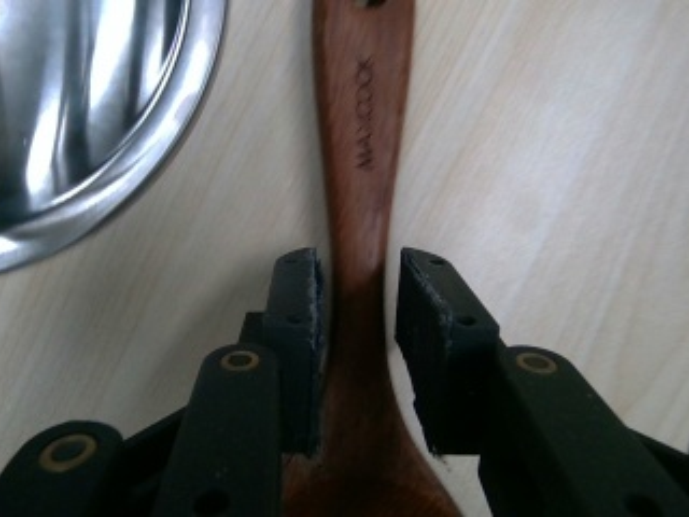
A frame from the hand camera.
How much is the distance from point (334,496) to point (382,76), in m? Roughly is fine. It comes to 0.08 metres.
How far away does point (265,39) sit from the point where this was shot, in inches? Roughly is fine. Estimated at 5 inches.
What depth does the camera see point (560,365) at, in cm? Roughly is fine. About 7 centimetres.
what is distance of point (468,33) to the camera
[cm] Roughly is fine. Roughly 12 centimetres from the viewpoint.
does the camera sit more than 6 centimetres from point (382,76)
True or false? true
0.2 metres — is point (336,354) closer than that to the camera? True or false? true
